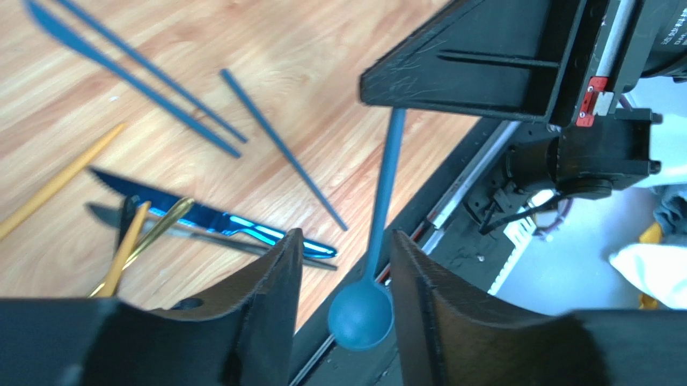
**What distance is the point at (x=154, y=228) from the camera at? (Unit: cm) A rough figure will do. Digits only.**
28

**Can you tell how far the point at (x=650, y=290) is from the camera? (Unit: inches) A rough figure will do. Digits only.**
21

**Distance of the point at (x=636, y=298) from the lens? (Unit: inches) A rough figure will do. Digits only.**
22

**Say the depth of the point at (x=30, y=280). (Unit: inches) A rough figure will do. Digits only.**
10

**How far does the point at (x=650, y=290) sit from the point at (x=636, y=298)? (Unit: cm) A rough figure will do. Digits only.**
3

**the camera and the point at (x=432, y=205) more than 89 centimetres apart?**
no

